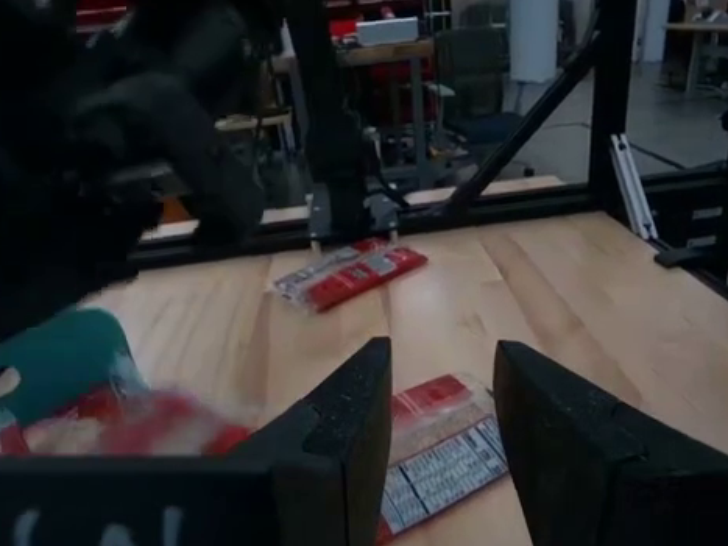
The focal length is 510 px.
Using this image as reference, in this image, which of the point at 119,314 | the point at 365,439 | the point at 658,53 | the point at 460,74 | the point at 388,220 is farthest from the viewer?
the point at 658,53

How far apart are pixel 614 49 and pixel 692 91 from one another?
496.2cm

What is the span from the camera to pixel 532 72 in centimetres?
389.5

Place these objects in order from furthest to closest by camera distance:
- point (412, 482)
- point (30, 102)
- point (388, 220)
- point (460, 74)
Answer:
point (460, 74) → point (388, 220) → point (412, 482) → point (30, 102)

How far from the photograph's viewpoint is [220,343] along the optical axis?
50.3 centimetres

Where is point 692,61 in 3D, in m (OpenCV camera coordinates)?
(2.996, -1.927, 4.339)

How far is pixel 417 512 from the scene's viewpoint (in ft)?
0.988

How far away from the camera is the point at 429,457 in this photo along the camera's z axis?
33.7cm

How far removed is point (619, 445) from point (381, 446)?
4.1 centimetres

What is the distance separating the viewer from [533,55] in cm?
385.4

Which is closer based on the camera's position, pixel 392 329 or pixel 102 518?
pixel 102 518

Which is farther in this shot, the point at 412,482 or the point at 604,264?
the point at 604,264

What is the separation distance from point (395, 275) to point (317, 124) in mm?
207

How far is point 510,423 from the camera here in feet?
0.299

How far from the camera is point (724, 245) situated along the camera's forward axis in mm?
701

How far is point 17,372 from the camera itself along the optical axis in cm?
35.2

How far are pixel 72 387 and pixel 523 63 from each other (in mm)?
4200

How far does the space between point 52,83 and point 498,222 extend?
1.946 ft

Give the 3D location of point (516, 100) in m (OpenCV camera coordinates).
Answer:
(1.200, -1.348, 3.863)

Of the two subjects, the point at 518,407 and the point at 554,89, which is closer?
the point at 518,407

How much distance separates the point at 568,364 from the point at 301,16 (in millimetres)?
440

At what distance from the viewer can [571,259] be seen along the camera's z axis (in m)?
0.568

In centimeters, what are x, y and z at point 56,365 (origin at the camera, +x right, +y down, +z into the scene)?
(-20.4, 6.2, 35.2)
